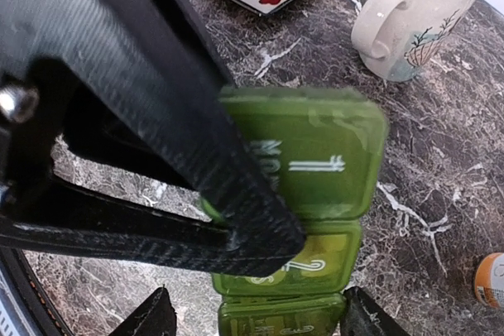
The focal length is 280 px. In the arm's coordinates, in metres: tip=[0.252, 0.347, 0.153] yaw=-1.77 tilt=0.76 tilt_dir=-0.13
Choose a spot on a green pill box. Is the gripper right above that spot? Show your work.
Green pill box: at (280, 322)
Spot straight below the gripper: (258, 303)
Error right in the picture ≈ 0.008 m
Error up in the picture ≈ -0.004 m
Picture right, in the arm's axes = (cos(yaw), sin(yaw)) = (cos(-1.77), sin(-1.77)) = (-0.198, -0.980)
Picture up, in the arm's axes = (-sin(yaw), cos(yaw)) = (0.980, -0.198)
Move = error right · picture right + error up · picture up = 0.008 · (-0.198, -0.980) + (-0.004) · (0.980, -0.198) = (-0.006, -0.007) m
Target = tip + move = (0.252, 0.347) + (-0.006, -0.007) = (0.246, 0.340) m
Distance to move = √((-0.006)² + (-0.007)²) = 0.009 m
Lined up (within 0.02 m)? 0.009 < 0.02, so yes
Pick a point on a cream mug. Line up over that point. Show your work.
Cream mug: at (418, 1)
Spot straight below the gripper: (258, 303)
Error right in the picture ≈ 0.113 m
Error up in the picture ≈ 0.173 m
Picture right, in the arm's axes = (cos(yaw), sin(yaw)) = (cos(-1.77), sin(-1.77)) = (-0.198, -0.980)
Picture up, in the arm's axes = (-sin(yaw), cos(yaw)) = (0.980, -0.198)
Move = error right · picture right + error up · picture up = 0.113 · (-0.198, -0.980) + 0.173 · (0.980, -0.198) = (0.147, -0.145) m
Target = tip + move = (0.252, 0.347) + (0.147, -0.145) = (0.399, 0.202) m
Distance to move = √(0.147² + (-0.145)²) = 0.206 m
Lined up already (within 0.02 m)? 0.206 ≥ 0.02, so no
